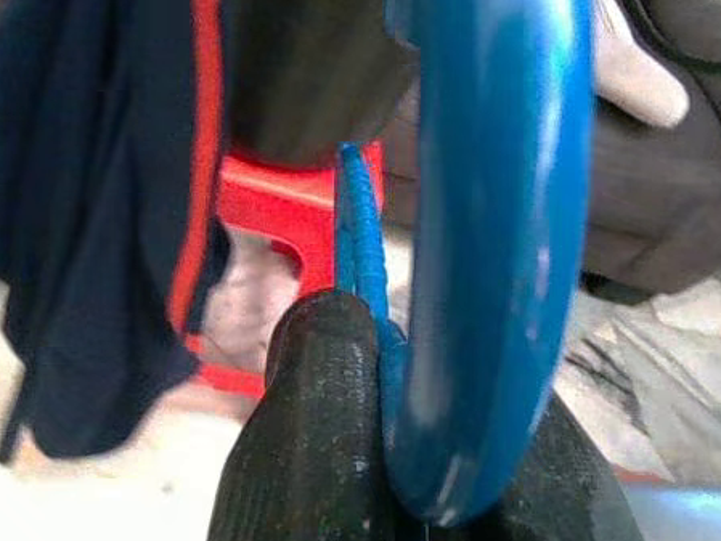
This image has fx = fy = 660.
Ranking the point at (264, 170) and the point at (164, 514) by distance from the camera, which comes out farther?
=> The point at (164, 514).
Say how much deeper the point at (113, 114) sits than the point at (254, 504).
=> 27.4 cm.
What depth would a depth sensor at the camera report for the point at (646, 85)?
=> 92.4 cm.
